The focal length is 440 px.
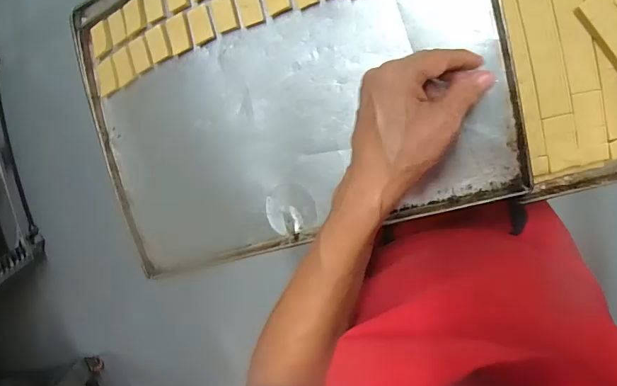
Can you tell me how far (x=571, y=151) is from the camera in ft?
1.343

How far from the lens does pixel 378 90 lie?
305 millimetres

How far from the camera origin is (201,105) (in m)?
0.438

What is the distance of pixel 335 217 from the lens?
327mm

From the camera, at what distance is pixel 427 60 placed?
30.3 cm

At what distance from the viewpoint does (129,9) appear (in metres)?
0.427

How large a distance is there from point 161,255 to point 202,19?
0.259m

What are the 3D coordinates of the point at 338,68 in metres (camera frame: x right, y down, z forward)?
(0.023, -0.118, 0.404)

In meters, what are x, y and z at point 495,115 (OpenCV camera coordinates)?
(0.169, -0.077, 0.377)

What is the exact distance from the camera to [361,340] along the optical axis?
29.8cm

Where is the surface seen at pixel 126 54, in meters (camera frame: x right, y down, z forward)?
(-0.209, -0.156, 0.440)

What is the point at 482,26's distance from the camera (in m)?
0.363

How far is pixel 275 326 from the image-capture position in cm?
35.3
